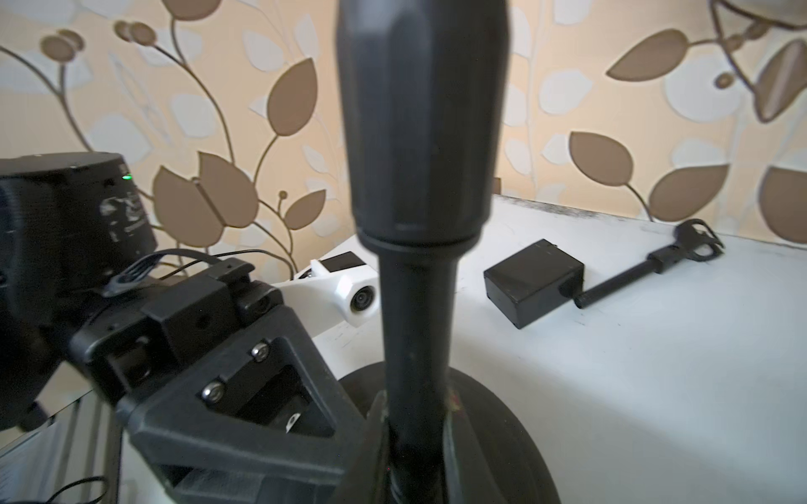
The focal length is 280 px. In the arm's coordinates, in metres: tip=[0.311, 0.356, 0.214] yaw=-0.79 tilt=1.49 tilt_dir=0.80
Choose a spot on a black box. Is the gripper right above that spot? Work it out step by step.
Black box: pixel (536, 279)
Spot straight below the gripper: below the picture
Gap right in the picture ≈ 0.114 m
Gap up in the picture ≈ 0.221 m
Picture right, in the arm's axes = (cos(yaw), sin(yaw)) = (cos(-0.79), sin(-0.79)) = (0.704, -0.710)
Picture up, in the arm's axes = (-sin(yaw), cos(yaw)) = (0.710, 0.704)
Move = gap right × picture right + gap up × picture up = 0.114 × (0.704, -0.710) + 0.221 × (0.710, 0.704) = (0.237, 0.075) m
New position = tip + move = (0.311, 0.356) + (0.237, 0.075) = (0.548, 0.431) m
Length of the move = √(0.237² + 0.075²) = 0.249 m
Lined up (within 0.02 m)? 0.249 ≥ 0.02, so no
